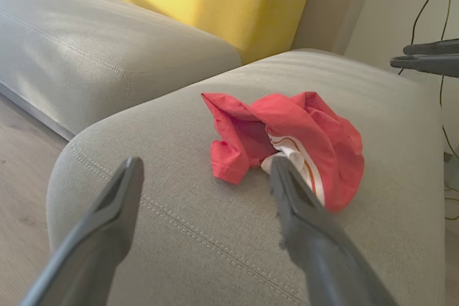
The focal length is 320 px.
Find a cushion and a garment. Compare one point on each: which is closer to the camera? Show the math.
Cushion: at (81, 54), depth ≈ 77.7 cm
Garment: at (291, 127), depth ≈ 36.3 cm
Depths: 36.3 < 77.7
Answer: garment
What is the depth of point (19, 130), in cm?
100.1
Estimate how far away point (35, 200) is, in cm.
77.7
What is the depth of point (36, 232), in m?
0.70
